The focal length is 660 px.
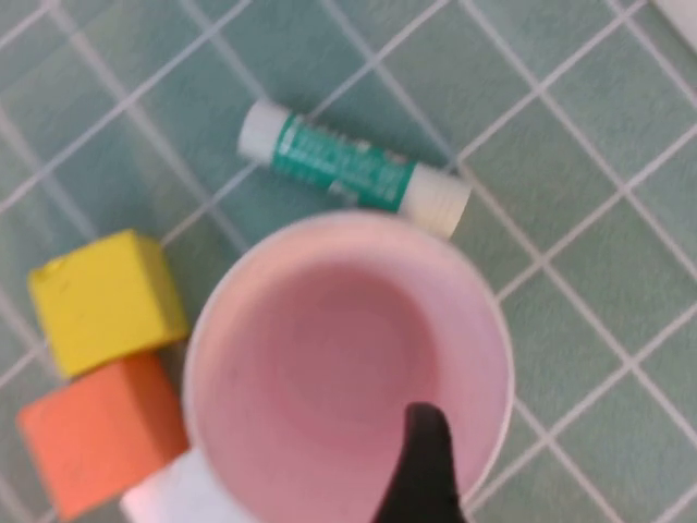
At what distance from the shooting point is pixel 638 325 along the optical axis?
0.845 ft

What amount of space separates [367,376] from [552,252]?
0.293ft

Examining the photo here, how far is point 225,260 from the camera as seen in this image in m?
0.259

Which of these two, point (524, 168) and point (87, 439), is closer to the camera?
point (87, 439)

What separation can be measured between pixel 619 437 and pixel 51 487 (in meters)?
0.204

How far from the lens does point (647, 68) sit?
0.264 metres

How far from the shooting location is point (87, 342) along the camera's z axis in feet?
0.725

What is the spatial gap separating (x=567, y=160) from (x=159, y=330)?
16.9 cm

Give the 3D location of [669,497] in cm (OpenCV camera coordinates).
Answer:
(12.5, 8.6, 25.2)

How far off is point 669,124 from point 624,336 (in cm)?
8.6

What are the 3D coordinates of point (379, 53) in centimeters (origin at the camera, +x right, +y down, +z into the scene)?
(1.6, -8.7, 26.5)

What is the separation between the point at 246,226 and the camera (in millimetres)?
260

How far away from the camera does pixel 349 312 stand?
9.39 inches

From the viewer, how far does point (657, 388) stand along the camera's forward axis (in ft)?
0.839

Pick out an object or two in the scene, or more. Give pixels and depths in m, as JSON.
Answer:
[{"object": "pink cup", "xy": [327, 372], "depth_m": 0.239}]

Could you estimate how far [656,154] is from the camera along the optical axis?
26.2 cm

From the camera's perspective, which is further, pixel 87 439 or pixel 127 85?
pixel 127 85
